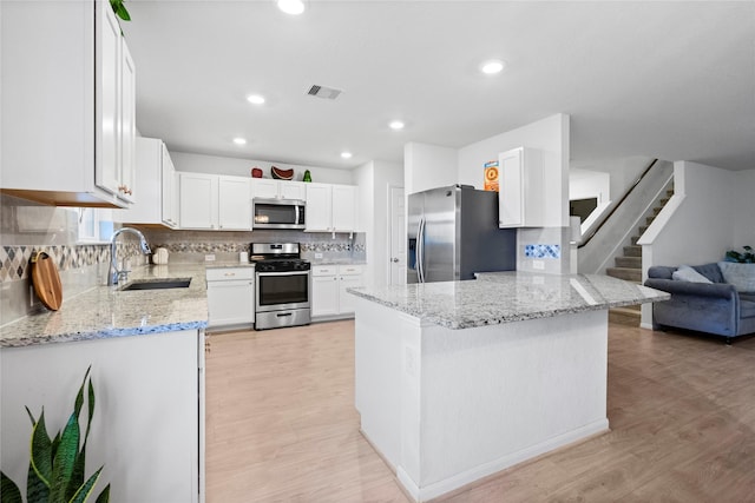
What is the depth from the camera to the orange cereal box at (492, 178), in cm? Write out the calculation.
Edges: (491, 160), (491, 191)
True size across the view ≈ 31.8 cm
Size in the image = 191 − 160 = 31 px
Focal length ≈ 350 px
Depth = focal length × true size ÷ size in the image = 350 × 31.8 ÷ 31 = 359.0 cm
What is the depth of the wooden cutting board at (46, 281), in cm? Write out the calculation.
Edges: (40, 251), (52, 311)
True size across the view ≈ 25.4 cm
Size in the image = √((52 − 40)² + (311 − 251)²) = 61 px
Depth = focal length × true size ÷ size in the image = 350 × 25.4 ÷ 61 = 145.7 cm
